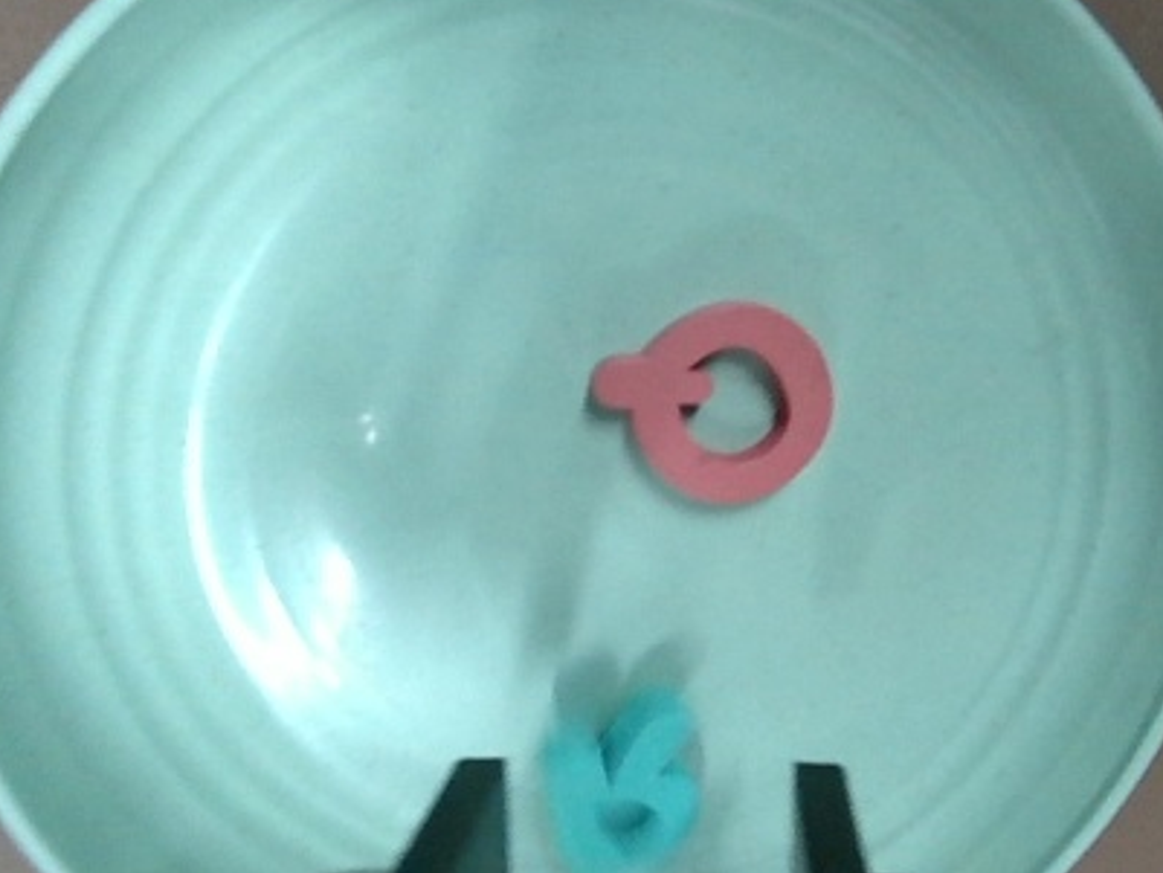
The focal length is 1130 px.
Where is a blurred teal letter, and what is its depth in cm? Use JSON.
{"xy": [616, 784], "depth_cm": 19.4}
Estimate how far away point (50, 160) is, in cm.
14.8
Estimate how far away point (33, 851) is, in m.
0.161
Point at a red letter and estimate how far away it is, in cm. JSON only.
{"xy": [729, 398], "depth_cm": 19.0}
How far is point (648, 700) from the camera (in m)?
0.200
